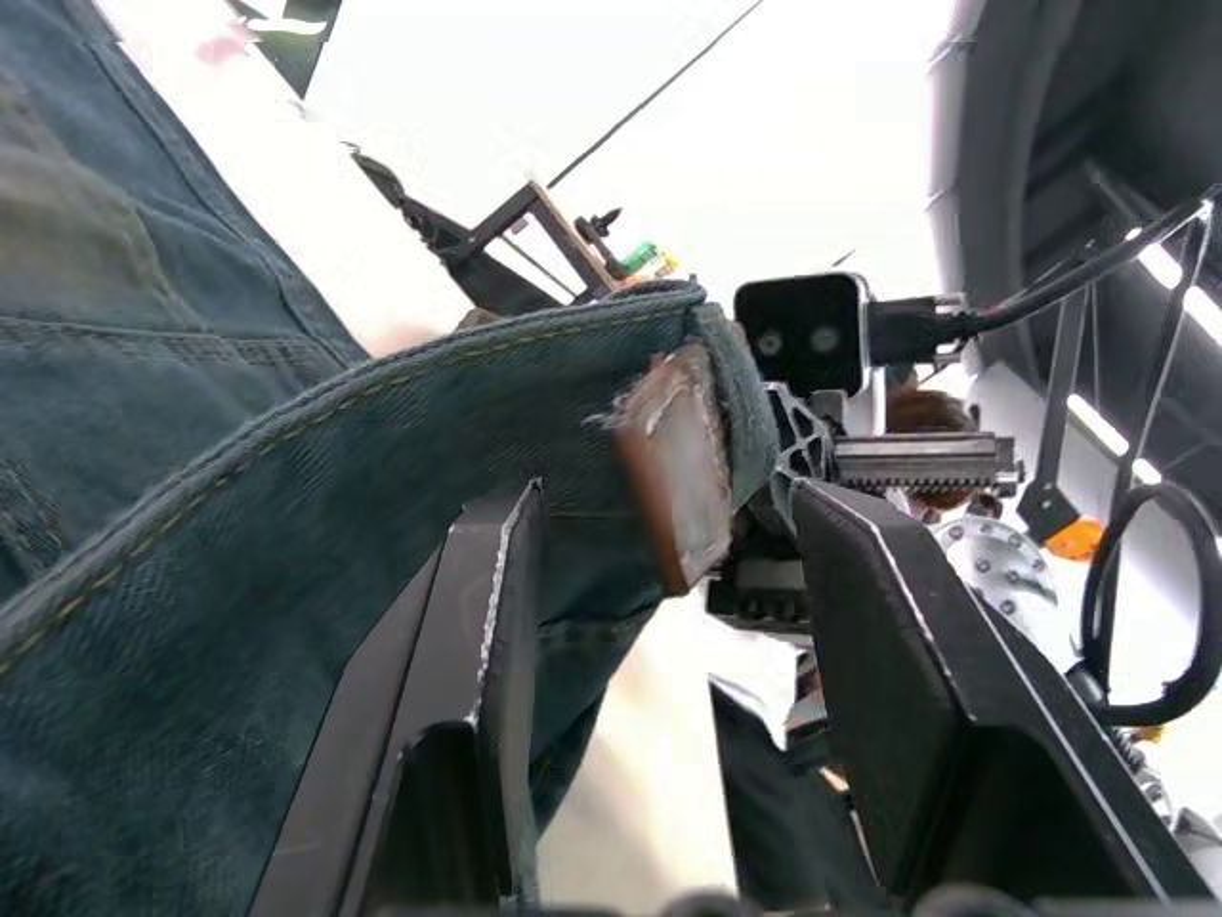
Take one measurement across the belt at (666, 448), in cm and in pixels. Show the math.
Real size: about 3.2 cm
Edges: (652, 366), (692, 588)
Size in pixels = sqrt((692 - 652)^2 + (588 - 366)^2) = 226 px
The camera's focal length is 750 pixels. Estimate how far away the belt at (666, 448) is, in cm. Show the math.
Distance = focal length * real size / size in pixels = 750 * 3.2 / 226 = 10.6 cm
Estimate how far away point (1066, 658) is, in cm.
26.3
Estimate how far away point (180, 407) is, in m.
0.185
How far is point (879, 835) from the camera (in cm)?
7.1
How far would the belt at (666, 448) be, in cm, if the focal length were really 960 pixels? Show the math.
Distance = focal length * real size / size in pixels = 960 * 3.2 / 226 = 13.6 cm
